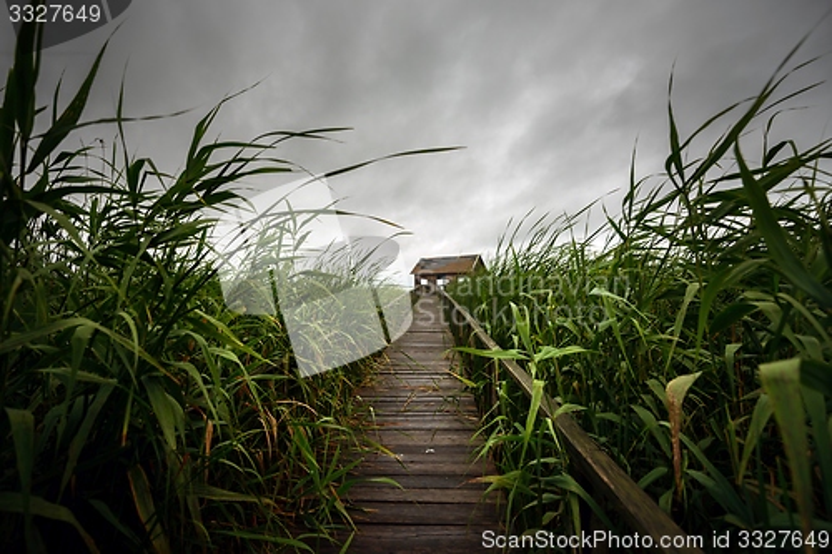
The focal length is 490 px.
[request] Looking at the wooden plank near 426,513, how wide is it? Tell me briefly.
[reply] Best guess: 0.4 ft.
[request] camera to the wooden plank near 426,513 distance pls
Tell me briefly.
[reply] Approximately 11.1 ft.
